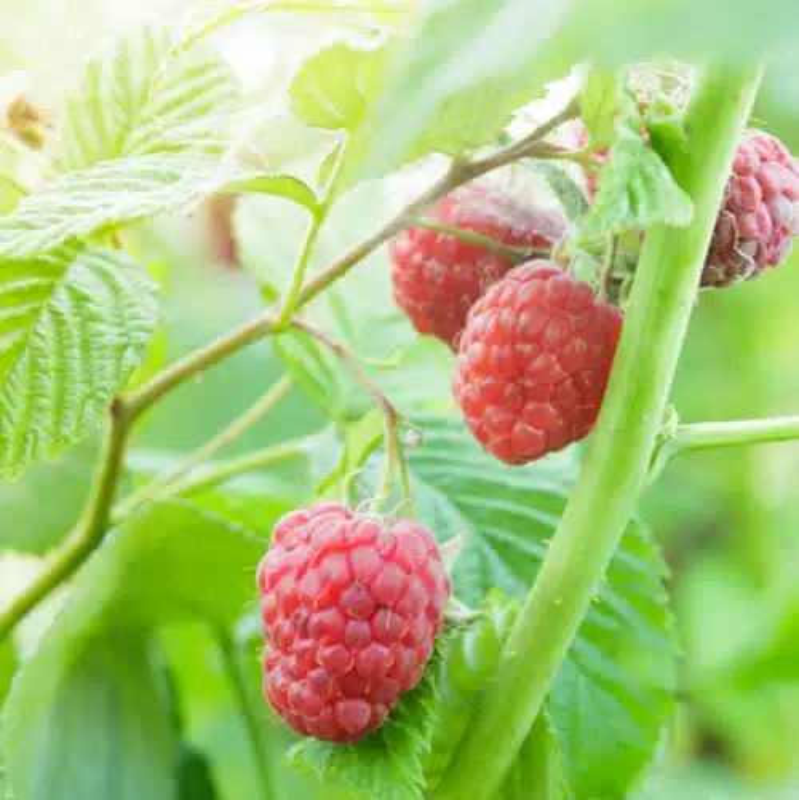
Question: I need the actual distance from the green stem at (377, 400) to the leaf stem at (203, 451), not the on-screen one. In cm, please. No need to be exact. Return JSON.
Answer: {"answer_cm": 6}

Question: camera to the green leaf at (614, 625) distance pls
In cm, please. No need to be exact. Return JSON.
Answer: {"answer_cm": 26}

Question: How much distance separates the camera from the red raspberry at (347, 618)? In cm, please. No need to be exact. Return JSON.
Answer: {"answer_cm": 21}

